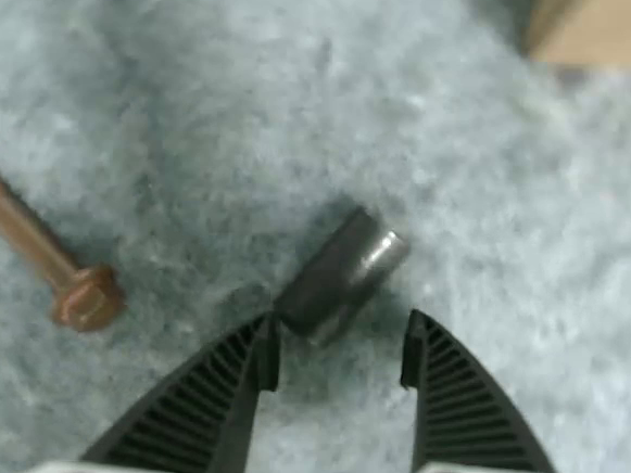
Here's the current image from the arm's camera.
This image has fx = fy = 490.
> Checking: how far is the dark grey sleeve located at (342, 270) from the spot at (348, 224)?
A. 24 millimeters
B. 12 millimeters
B.
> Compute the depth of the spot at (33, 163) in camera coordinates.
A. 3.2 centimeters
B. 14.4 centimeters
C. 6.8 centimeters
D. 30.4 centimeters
B.
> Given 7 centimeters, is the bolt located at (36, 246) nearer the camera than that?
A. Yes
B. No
B.
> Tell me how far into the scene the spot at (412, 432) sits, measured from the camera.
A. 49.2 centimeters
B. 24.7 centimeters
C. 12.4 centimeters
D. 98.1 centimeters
C.
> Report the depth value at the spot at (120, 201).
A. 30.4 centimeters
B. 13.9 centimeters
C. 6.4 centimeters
B.
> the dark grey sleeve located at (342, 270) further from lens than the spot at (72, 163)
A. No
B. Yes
A.
